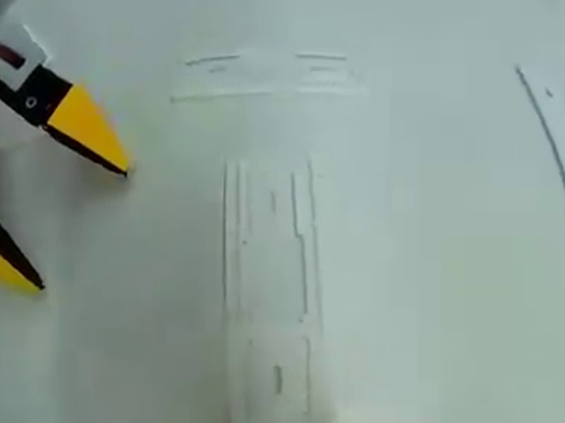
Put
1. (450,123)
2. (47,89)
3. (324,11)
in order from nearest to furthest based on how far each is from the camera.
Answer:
(47,89) < (450,123) < (324,11)

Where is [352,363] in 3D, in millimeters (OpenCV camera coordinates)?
(30, 61, 118)

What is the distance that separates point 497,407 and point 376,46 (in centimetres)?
22.3

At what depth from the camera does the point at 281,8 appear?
0.648 ft

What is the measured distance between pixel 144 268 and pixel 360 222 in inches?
3.85

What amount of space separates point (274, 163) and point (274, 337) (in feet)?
0.256

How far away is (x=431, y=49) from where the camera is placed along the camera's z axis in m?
0.191

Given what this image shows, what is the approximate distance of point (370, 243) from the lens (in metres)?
0.137

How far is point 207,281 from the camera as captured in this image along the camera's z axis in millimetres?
128

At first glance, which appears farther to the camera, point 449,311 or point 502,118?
point 502,118

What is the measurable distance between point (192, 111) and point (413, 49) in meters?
0.151

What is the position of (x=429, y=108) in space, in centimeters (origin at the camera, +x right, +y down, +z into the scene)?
(8.5, -6.5, 16.8)

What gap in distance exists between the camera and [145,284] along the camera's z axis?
12.7 centimetres

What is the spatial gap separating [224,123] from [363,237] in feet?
0.289

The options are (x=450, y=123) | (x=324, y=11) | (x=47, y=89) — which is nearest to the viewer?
(x=47, y=89)

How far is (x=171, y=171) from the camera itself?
14.6cm

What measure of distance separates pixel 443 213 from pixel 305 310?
0.083 metres

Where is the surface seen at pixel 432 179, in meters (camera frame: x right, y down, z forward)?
(0.076, -0.020, 0.151)

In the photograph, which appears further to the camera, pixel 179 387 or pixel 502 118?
pixel 502 118

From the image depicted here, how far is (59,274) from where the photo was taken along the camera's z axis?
12.7 cm

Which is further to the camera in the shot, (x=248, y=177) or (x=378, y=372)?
(x=248, y=177)

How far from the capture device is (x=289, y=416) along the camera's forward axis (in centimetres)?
10.9

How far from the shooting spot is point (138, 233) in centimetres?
13.5
